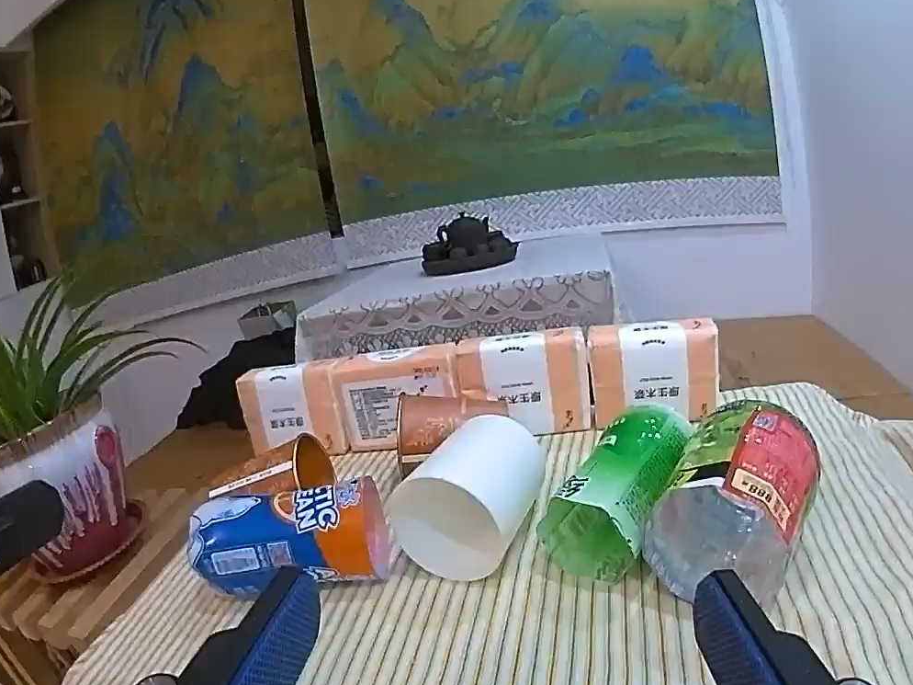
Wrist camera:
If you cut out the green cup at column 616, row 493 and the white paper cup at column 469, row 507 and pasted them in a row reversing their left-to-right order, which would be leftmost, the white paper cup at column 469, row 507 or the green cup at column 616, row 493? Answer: the green cup
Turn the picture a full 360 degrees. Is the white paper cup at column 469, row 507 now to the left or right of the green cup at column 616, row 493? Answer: left
